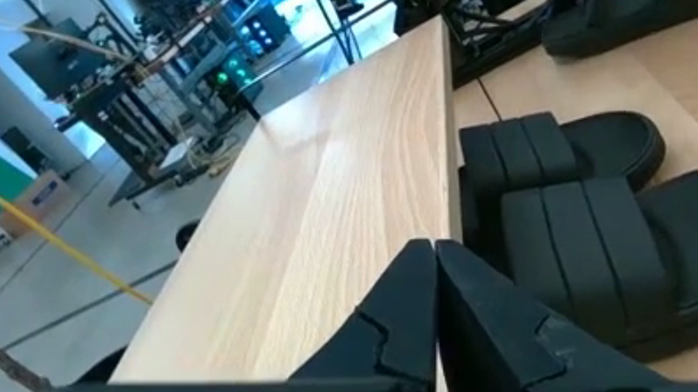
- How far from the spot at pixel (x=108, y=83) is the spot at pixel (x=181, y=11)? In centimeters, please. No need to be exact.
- approx. 95 cm
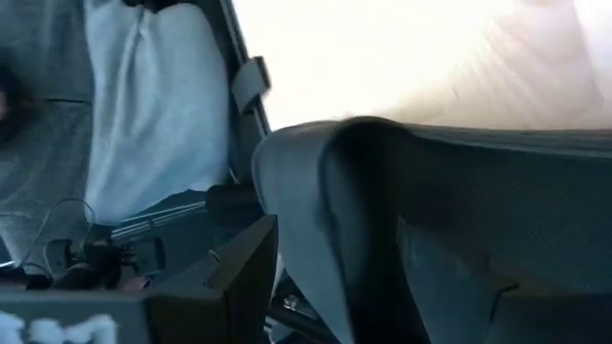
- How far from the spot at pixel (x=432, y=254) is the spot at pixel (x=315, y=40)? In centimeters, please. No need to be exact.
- approx. 14 cm
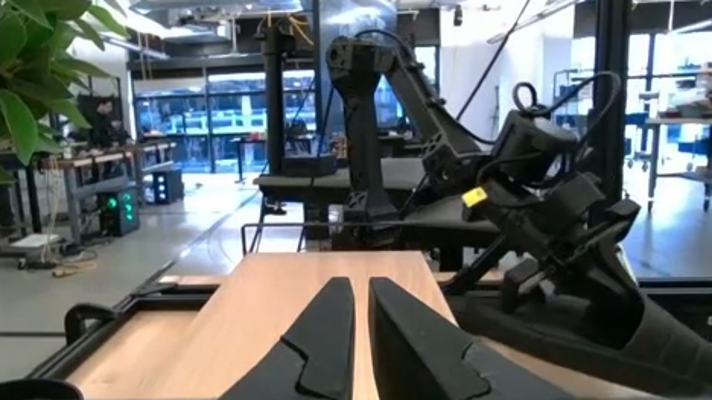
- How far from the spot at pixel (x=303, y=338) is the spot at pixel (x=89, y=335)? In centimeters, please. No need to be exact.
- approx. 69 cm
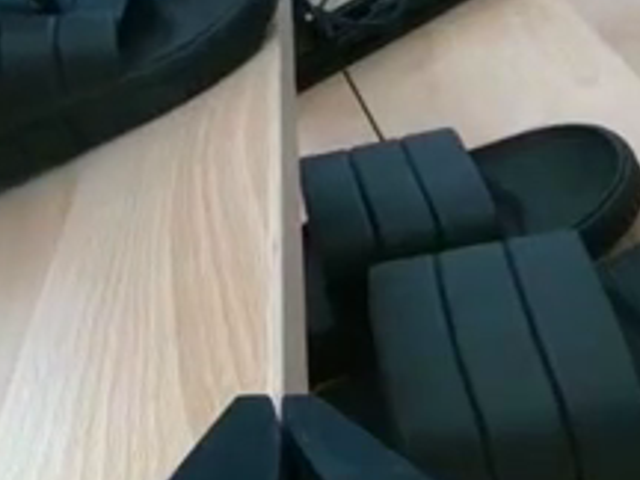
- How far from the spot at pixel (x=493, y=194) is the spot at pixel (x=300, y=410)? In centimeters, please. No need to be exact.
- approx. 35 cm
